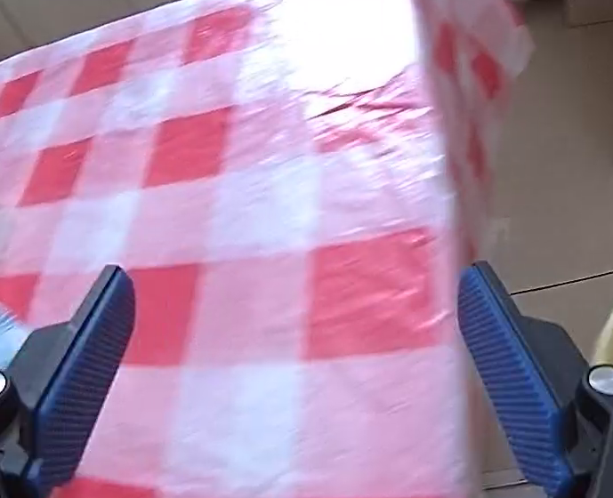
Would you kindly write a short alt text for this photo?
A gripper's two blue-padded fingers reach over a table with a shiny red and white checked cover.
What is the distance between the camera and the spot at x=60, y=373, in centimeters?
About 8.3 cm.
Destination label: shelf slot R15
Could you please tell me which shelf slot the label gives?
The label gives shelf slot R15.
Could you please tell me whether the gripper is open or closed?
The gripper is open.
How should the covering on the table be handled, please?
Gently, without pulling or tearing it.
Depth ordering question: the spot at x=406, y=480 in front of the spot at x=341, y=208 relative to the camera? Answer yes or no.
Yes.
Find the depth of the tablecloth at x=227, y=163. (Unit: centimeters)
About 30.1 cm.
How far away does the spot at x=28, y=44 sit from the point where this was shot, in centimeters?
About 131.1 cm.
